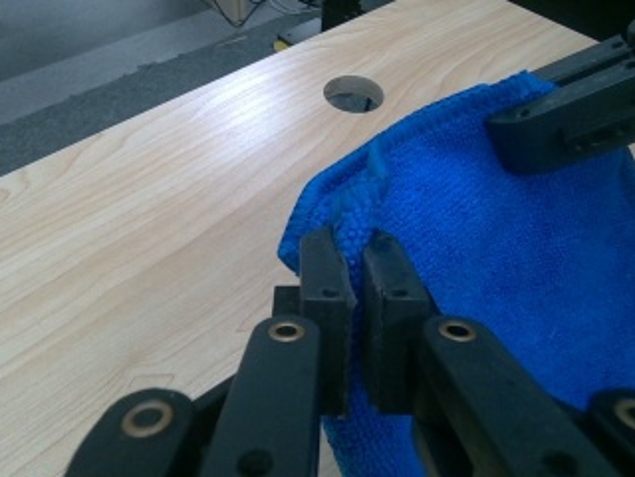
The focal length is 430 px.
The surface at (249, 215) and the surface at (175, 179) sit about 58 millimeters from each other.
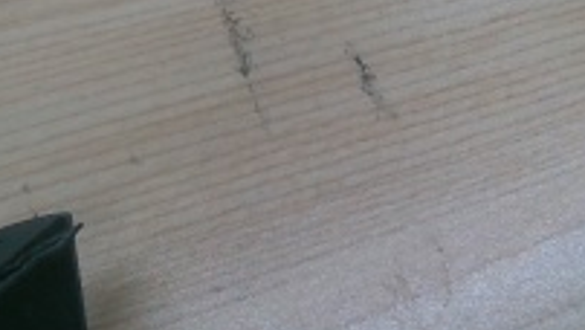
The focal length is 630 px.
The surface at (545, 99) and the surface at (137, 328) sit about 82 millimeters from each other.
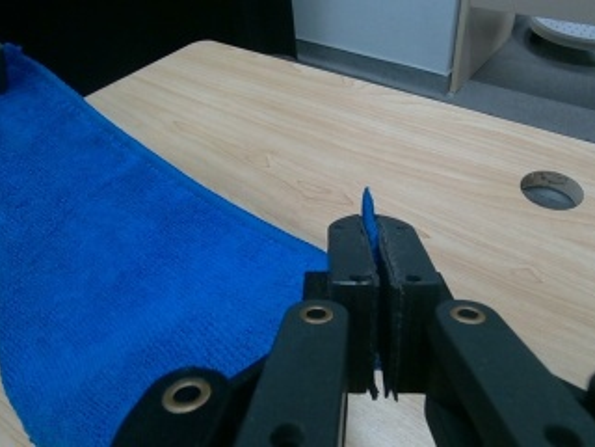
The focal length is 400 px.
The surface at (482, 120) and the surface at (374, 148) sit about 120 millimeters from each other.
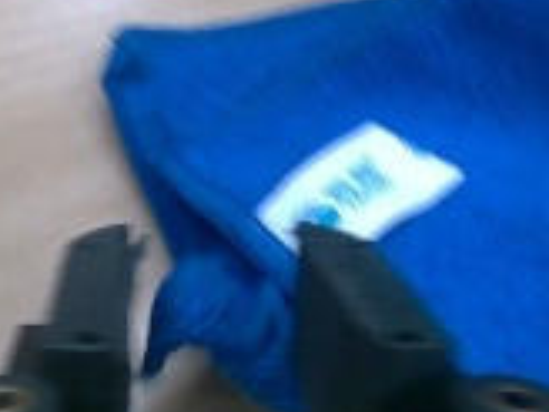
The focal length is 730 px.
The surface at (323, 202) and the surface at (386, 373) sit about 64 millimeters from each other.
